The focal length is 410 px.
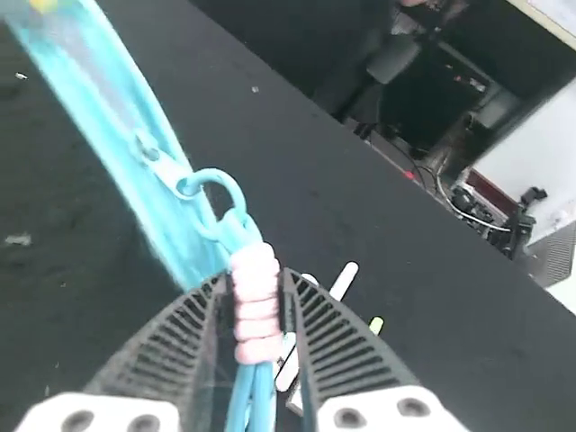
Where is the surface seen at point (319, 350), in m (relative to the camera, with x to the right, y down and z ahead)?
(0.009, 0.032, 0.095)

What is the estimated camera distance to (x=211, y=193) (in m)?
0.390

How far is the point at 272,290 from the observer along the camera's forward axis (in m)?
0.128

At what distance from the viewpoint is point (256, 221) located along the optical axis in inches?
15.07

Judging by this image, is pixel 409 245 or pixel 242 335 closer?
pixel 242 335

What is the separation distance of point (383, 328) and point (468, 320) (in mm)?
94

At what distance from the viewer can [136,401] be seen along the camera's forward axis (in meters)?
0.074

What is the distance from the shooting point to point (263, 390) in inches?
5.29

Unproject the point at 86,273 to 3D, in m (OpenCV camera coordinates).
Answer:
(-0.147, 0.046, 0.307)

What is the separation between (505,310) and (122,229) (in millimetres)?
374

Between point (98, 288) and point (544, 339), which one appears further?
point (544, 339)

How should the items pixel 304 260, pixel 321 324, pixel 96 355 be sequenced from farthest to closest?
pixel 304 260
pixel 96 355
pixel 321 324

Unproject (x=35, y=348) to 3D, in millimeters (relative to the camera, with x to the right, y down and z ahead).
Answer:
(-165, 91, 272)

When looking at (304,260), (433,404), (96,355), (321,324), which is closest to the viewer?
(433,404)

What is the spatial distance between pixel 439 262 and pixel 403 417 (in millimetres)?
376

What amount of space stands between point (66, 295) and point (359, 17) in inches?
23.98

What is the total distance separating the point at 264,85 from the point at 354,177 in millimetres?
156

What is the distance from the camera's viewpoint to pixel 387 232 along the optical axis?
1.389 ft

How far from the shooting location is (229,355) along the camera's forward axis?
311 millimetres

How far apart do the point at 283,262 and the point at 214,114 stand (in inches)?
7.13

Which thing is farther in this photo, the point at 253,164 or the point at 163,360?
the point at 253,164

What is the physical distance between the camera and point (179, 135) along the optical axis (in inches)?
16.05

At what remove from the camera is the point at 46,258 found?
303mm
